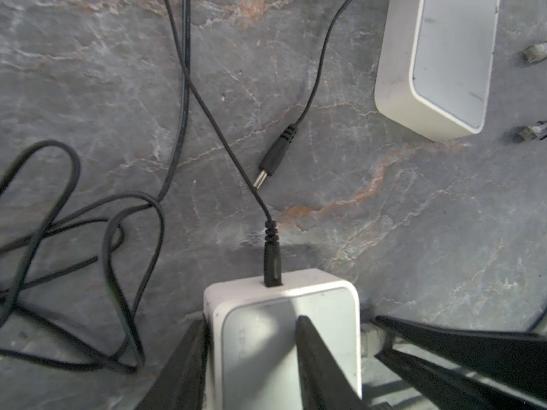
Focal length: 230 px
Query: Trimming the image from the bottom edge upward, which of the black power lead at (x=271, y=255) or the loose barrel plug at (x=272, y=160) stays visible longer?
Result: The loose barrel plug.
Query: Starting a slow downward pan at the top of the picture, which would a viewer see before the other: the loose barrel plug at (x=272, y=160) or the black power lead at (x=271, y=255)?
Result: The loose barrel plug.
